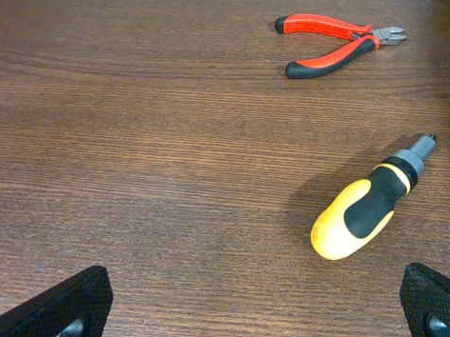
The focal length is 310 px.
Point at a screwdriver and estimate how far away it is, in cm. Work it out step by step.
Location: (357, 214)
Edges: (362, 180), (393, 211)
Apparent span = sqrt((393 - 362)^2 + (211 - 180)^2) = 44 px
Actual span: about 2.4 cm
Distance = focal length * actual span / apparent span = 310 * 2.4 / 44 = 16.9 cm
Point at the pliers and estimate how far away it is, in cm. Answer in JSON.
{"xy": [368, 38], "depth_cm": 25.2}
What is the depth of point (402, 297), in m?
0.096
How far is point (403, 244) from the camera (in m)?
0.186
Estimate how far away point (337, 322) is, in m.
0.167
